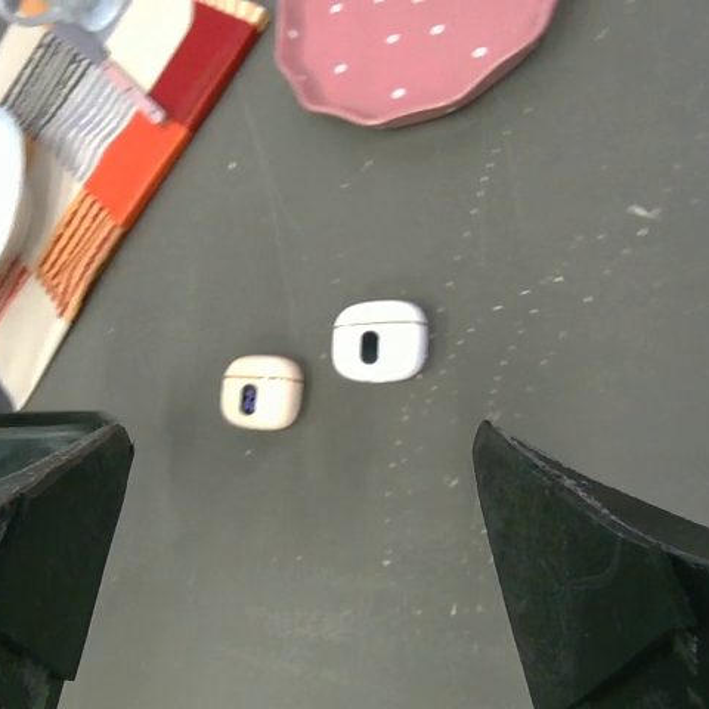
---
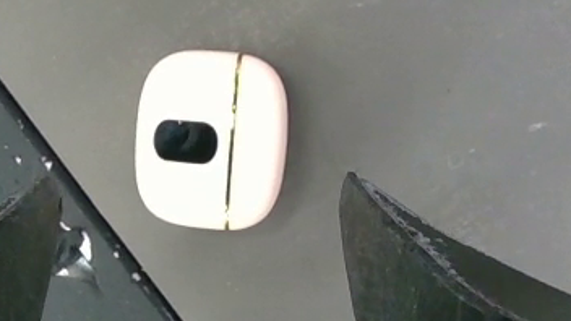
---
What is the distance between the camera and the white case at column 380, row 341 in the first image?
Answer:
31.2 centimetres.
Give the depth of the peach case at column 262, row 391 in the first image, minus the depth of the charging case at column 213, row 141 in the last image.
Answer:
16.1 centimetres.
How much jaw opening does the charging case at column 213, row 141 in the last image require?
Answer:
4.4 centimetres.
